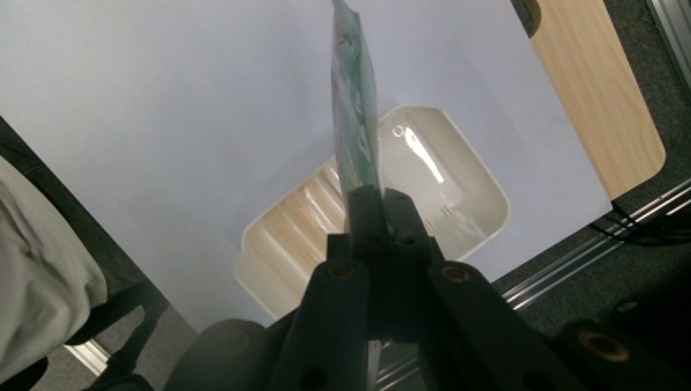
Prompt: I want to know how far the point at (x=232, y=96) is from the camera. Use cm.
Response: I'd estimate 37 cm.

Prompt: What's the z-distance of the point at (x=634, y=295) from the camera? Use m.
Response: About 1.19 m from the camera.

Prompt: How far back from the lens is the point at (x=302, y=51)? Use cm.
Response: 36 cm.

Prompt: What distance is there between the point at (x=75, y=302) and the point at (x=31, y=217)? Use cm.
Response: 15 cm or so.

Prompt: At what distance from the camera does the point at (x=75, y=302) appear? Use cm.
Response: I'd estimate 55 cm.

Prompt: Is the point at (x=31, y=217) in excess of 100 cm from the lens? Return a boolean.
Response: False

